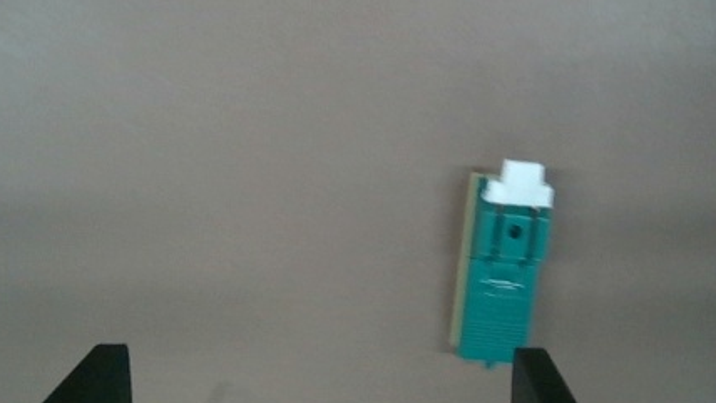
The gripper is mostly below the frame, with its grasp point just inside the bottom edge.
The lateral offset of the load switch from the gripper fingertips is 10.1 cm to the right.
